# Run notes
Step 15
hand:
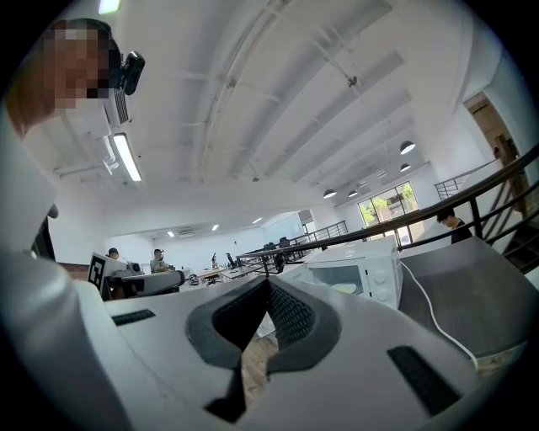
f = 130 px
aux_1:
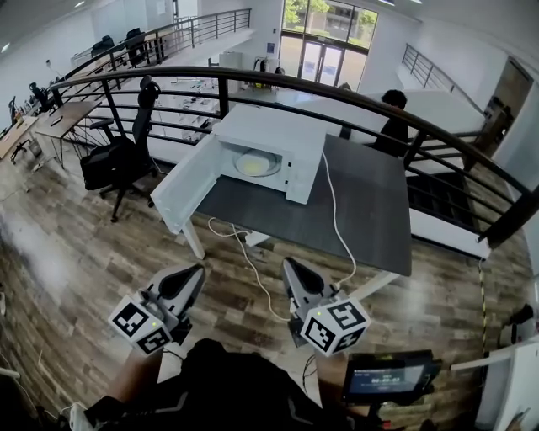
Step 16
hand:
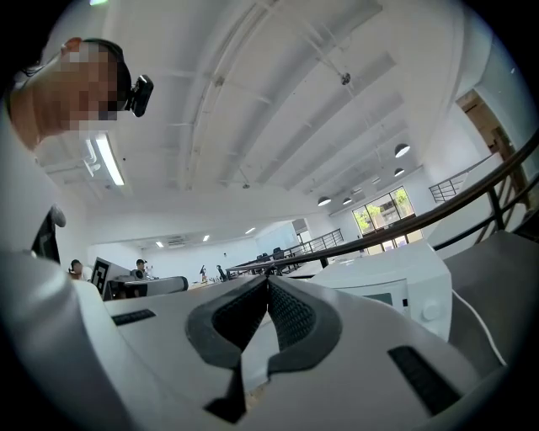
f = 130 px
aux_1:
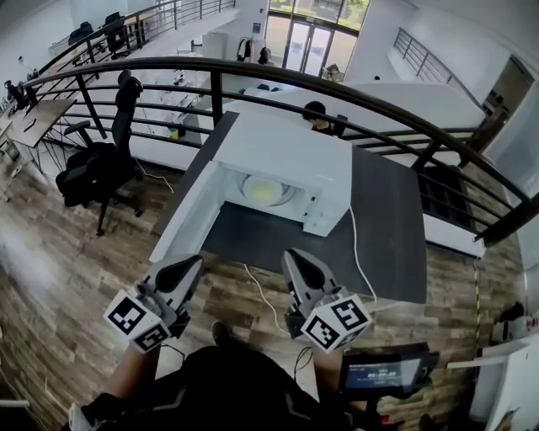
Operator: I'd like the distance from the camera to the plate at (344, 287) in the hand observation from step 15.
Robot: ~0.58 m
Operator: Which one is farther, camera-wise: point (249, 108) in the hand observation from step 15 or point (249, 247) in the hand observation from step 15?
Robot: point (249, 247) in the hand observation from step 15
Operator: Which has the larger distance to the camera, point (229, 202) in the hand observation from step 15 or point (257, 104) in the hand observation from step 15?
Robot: point (229, 202) in the hand observation from step 15
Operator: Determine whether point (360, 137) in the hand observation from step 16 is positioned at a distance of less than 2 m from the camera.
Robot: nope
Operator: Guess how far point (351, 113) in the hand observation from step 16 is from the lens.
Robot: ~2.68 m
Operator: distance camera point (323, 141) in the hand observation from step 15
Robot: ~3.88 m
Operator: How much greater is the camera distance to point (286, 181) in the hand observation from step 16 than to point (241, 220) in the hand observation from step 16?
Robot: ~1.33 m
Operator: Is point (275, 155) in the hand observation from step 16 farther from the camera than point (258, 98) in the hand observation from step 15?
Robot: yep
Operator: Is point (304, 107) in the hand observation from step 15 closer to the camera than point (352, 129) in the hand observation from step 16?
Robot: yep
